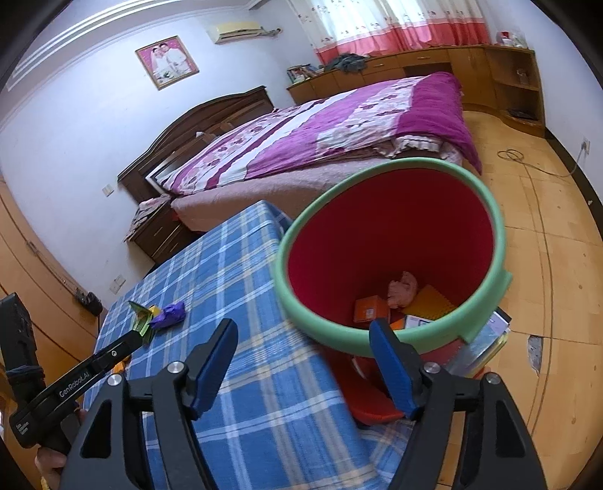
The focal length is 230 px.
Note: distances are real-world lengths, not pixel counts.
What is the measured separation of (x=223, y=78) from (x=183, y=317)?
2927 millimetres

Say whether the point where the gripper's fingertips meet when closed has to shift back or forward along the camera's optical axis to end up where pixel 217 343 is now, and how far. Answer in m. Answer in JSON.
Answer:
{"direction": "back", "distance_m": 0.039}

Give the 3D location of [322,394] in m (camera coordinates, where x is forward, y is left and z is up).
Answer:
(0.158, -0.016, -0.102)

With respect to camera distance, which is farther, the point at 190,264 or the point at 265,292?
the point at 190,264

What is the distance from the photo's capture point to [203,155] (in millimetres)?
1778

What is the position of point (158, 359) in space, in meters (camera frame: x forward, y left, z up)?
(0.266, 0.208, -0.141)

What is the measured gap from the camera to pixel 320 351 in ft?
0.618

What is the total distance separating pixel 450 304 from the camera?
1.116ft

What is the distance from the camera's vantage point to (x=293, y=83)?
2.736 metres

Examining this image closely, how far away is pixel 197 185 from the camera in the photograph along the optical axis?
4.687ft

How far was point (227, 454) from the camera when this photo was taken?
143 mm

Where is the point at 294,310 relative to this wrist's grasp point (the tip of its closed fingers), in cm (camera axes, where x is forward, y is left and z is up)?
(6.2, 0.8, -0.4)

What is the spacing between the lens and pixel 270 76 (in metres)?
2.469

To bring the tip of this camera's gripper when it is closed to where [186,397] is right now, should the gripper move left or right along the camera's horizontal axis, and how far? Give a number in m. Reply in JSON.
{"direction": "left", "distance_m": 0.041}

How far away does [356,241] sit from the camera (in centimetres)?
35.0

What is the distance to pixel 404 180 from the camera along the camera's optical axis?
27.6 centimetres

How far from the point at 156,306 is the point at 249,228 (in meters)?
0.233

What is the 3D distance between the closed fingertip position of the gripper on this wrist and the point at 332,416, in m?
0.081

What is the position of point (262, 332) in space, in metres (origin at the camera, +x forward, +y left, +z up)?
(0.229, 0.042, -0.072)

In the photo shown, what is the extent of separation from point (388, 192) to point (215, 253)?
0.310 m

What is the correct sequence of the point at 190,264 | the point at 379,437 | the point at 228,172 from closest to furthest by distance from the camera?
1. the point at 379,437
2. the point at 190,264
3. the point at 228,172

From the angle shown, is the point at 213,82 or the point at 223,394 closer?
the point at 223,394

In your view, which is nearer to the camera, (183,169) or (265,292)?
(265,292)

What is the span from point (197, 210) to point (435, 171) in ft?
4.653

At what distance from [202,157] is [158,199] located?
531 mm

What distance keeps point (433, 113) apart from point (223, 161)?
4.746 feet

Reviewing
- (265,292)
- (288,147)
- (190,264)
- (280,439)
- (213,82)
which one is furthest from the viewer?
(213,82)
